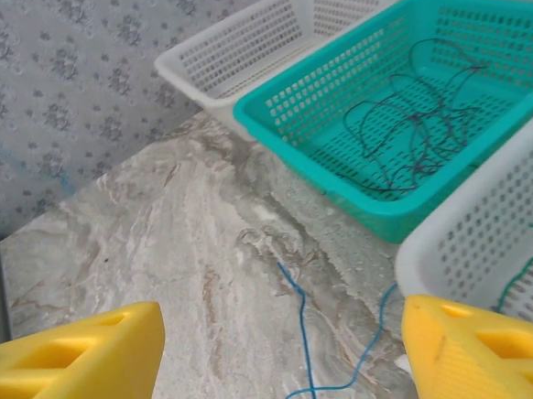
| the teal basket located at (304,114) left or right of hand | Right |
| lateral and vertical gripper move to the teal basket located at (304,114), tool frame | Right: 0.036 meters; down: 0.054 meters |
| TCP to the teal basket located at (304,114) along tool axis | 0.403 meters |
